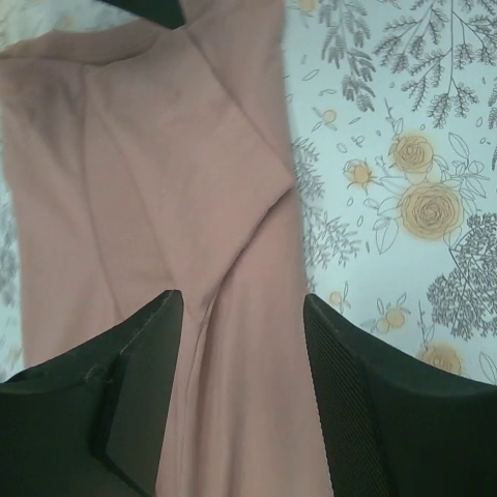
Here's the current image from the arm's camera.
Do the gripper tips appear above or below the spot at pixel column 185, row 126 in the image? below
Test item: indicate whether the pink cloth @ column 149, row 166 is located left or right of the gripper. left
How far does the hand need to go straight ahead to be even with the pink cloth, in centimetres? 16.1 cm
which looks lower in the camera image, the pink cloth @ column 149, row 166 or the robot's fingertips the robot's fingertips
